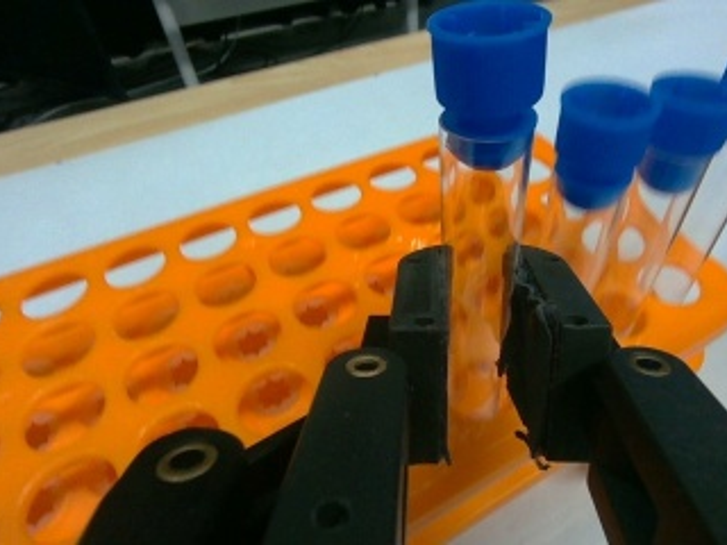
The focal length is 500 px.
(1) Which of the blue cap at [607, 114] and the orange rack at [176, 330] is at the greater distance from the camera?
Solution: orange rack
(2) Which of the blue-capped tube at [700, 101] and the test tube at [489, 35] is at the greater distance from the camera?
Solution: blue-capped tube
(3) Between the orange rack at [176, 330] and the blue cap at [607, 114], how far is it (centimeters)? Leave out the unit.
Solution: 12.0
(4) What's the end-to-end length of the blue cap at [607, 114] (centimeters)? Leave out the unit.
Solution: 2.2
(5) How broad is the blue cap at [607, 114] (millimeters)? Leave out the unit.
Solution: 14
